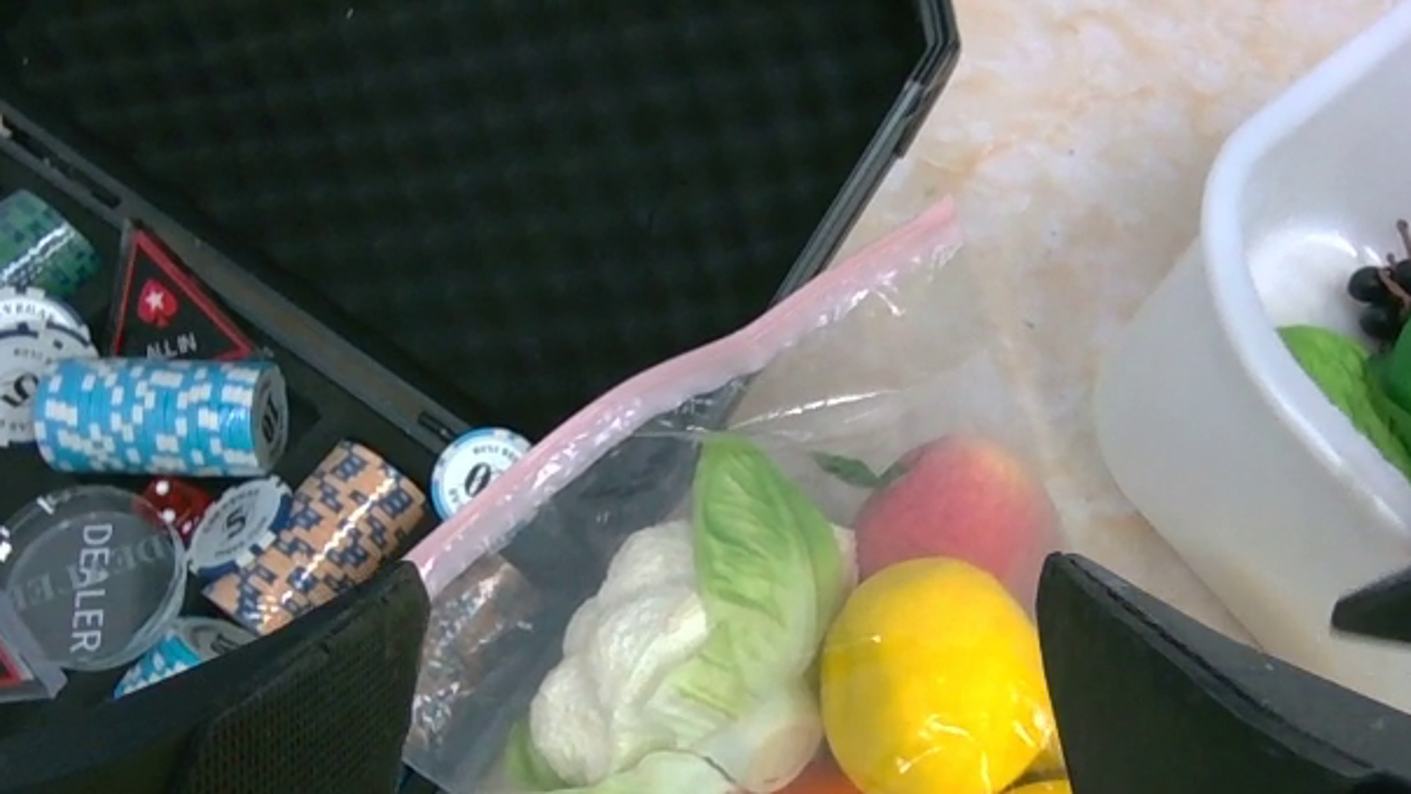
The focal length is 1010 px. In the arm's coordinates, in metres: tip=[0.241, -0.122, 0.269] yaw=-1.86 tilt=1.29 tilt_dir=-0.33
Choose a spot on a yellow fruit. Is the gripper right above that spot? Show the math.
Yellow fruit: at (930, 676)
Where the gripper would land: (661, 729)
Offset right in the image ~ 0.069 m
Offset up in the image ~ 0.012 m
Image right, in the arm's axes = (cos(yaw), sin(yaw)) = (cos(-1.86), sin(-1.86)) = (-0.285, -0.958)
Image up, in the arm's axes = (-sin(yaw), cos(yaw)) = (0.958, -0.285)
Move = offset right * image right + offset up * image up = 0.069 * (-0.285, -0.958) + 0.012 * (0.958, -0.285) = (-0.008, -0.070) m
New position = tip + move = (0.241, -0.122) + (-0.008, -0.070) = (0.233, -0.192) m
Distance to move = sqrt((-0.008)**2 + (-0.070)**2) = 0.070 m
Lined up (within 0.02 m)? 0.070 >= 0.02, so no
